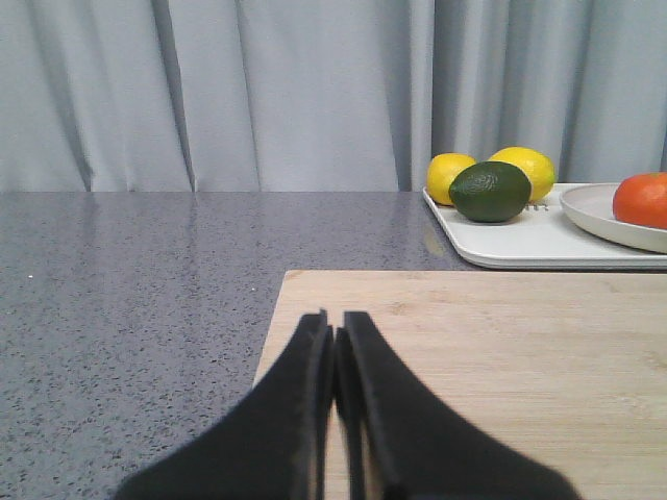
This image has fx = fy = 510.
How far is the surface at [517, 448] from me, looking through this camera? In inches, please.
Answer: 8.4 in
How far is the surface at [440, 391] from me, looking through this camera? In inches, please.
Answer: 9.9 in
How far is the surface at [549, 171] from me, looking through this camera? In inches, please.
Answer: 23.5 in
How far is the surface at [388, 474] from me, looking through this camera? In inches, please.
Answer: 2.4 in
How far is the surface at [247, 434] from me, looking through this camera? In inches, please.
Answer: 2.7 in
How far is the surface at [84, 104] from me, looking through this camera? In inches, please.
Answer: 26.1 in
